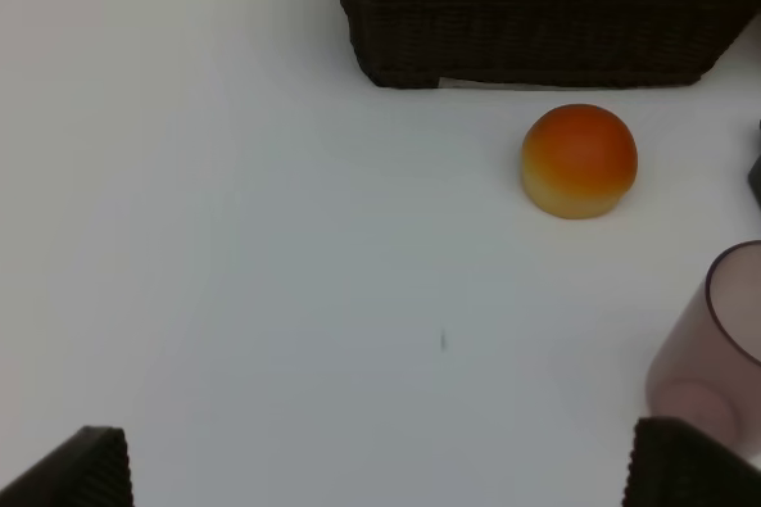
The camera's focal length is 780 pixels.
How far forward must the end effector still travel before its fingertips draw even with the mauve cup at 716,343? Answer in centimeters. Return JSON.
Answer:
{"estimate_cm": 16.7}
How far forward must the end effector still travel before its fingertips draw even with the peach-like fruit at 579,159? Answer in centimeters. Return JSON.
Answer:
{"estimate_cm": 32.4}
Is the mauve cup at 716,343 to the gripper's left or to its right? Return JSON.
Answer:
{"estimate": "right"}
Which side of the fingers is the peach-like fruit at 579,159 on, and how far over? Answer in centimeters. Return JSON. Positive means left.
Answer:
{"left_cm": -12.4}
